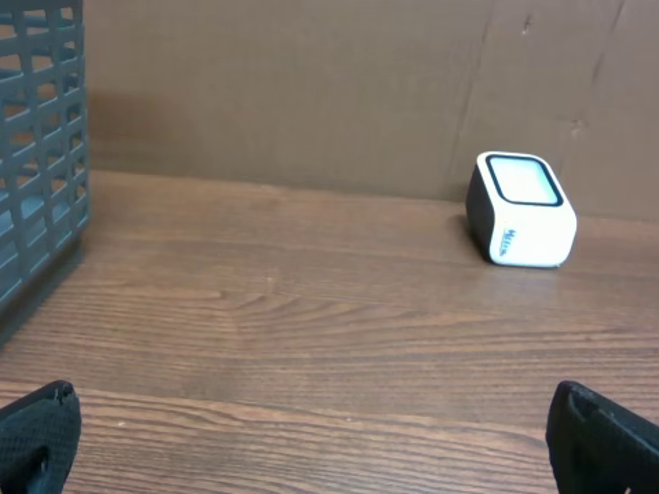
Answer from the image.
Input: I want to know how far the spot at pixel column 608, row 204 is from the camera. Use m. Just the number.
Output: 0.638
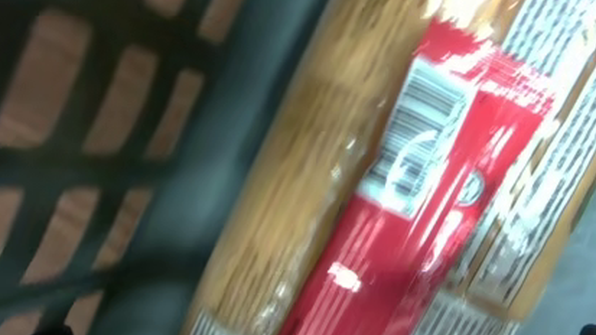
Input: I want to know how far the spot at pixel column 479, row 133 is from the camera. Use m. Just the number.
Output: 0.101
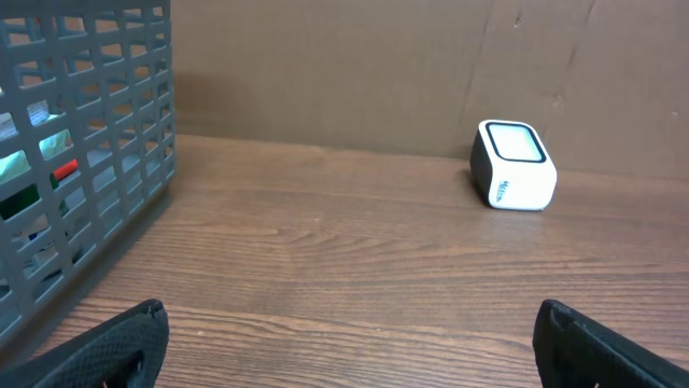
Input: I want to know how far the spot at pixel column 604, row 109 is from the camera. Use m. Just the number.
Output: 0.570
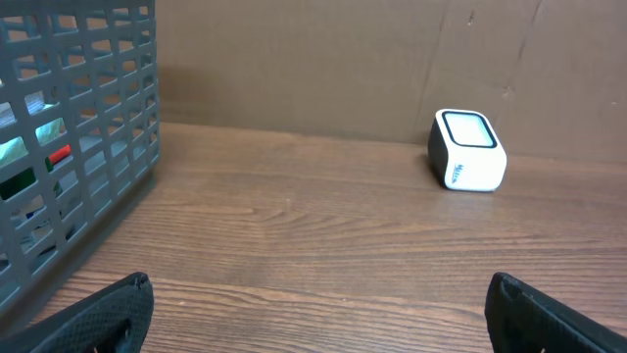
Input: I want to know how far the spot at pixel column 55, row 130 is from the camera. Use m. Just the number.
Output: 0.247
